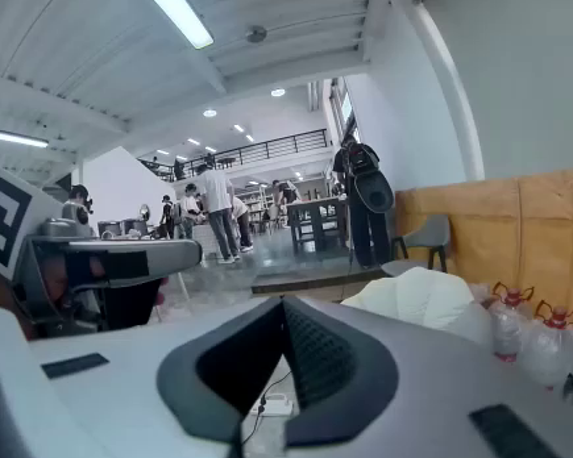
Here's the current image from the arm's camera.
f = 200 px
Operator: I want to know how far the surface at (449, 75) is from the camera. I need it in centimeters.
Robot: 94.1 centimeters
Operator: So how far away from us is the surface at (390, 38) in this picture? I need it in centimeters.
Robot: 128.7 centimeters
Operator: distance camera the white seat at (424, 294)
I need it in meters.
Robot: 0.977 meters
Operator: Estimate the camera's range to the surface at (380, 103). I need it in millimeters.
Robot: 2084 millimeters
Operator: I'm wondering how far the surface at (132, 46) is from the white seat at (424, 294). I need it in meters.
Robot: 3.142 meters
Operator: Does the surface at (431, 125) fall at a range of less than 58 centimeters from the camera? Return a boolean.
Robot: false
